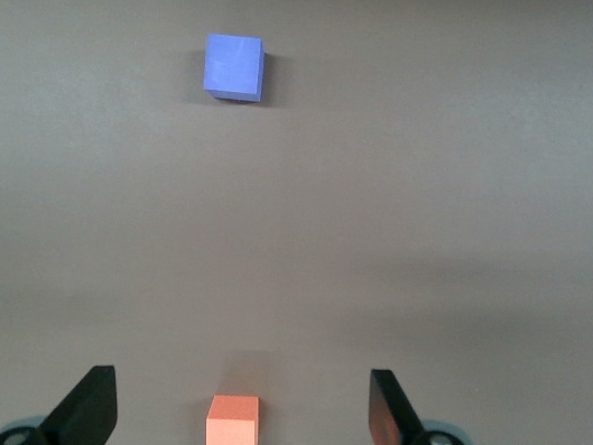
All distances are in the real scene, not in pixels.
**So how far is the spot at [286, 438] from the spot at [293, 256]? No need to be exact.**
26 cm

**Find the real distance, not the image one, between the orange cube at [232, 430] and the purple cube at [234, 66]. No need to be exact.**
43 cm

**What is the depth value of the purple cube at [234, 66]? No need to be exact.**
47 cm

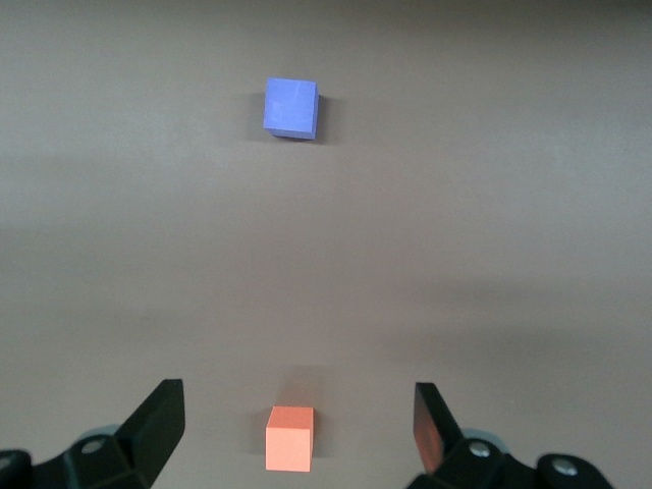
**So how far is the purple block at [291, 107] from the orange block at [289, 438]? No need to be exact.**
43 cm

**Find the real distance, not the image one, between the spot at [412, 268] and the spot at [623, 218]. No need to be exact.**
30 cm

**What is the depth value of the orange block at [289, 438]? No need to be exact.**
53 cm

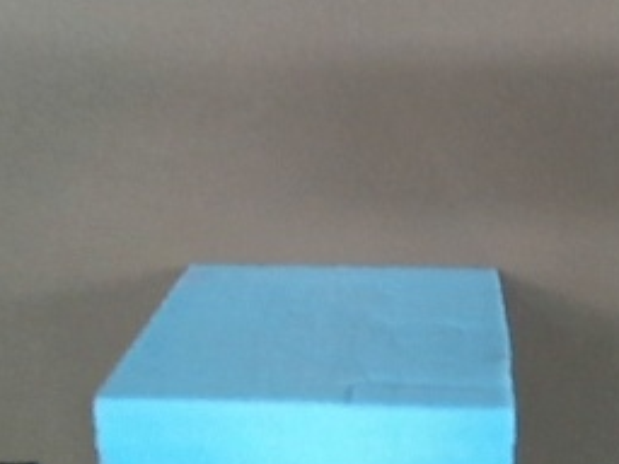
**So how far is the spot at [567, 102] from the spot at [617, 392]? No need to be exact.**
6 cm

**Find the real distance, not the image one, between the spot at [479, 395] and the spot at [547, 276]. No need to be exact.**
5 cm

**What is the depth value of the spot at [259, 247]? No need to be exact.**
19 cm

